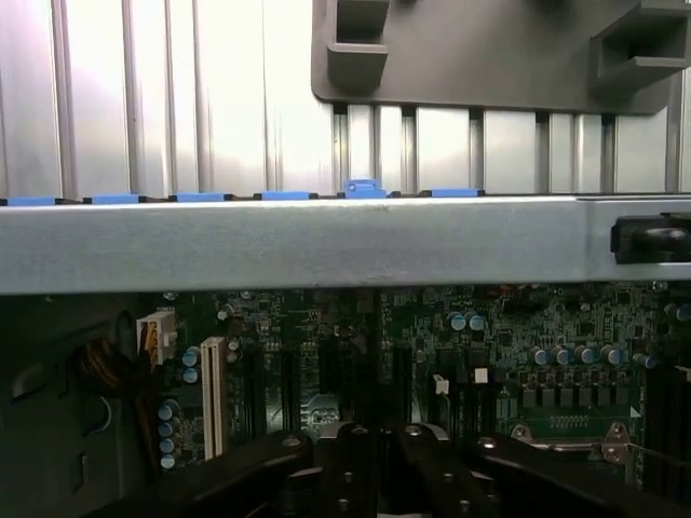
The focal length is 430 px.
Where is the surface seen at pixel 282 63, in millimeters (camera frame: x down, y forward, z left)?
(-115, 242, 35)

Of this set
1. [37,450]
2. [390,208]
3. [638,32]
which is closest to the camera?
[390,208]

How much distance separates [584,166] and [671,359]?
4.71 inches

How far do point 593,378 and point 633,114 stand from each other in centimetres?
15.5

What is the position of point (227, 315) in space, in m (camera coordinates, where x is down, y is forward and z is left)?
(0.028, 0.230, 0.063)

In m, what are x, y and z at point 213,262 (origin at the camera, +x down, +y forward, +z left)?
(0.000, 0.080, 0.025)

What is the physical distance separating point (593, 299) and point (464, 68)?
14.9 cm

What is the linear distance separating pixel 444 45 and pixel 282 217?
0.689 ft

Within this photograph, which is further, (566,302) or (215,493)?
(566,302)

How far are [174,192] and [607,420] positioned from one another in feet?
0.91

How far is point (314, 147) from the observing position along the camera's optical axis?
0.24m

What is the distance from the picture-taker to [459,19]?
24.0cm

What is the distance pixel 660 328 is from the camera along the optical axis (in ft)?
0.78

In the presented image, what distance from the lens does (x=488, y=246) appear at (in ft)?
0.27

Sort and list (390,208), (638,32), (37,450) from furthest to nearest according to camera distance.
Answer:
(638,32), (37,450), (390,208)

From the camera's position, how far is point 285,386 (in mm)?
234

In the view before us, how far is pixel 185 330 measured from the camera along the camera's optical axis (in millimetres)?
232

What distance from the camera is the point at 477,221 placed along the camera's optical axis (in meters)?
0.08

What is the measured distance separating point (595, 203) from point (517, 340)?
0.17 m

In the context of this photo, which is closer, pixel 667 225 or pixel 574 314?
pixel 667 225

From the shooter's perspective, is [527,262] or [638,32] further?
[638,32]

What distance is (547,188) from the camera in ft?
0.82

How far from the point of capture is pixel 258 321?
23.3 centimetres
